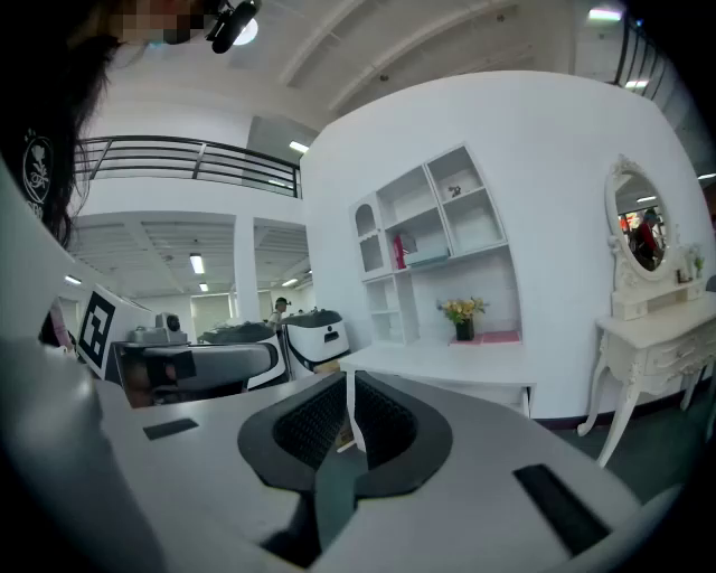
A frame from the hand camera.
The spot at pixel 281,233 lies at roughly 2.596 metres from the camera.
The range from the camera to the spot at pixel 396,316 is 1.381 metres.
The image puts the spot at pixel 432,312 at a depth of 1.154 metres.
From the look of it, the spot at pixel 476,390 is 0.484 metres from the camera.
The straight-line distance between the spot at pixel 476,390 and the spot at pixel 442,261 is 0.661 metres.
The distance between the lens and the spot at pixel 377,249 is 1.204 metres.
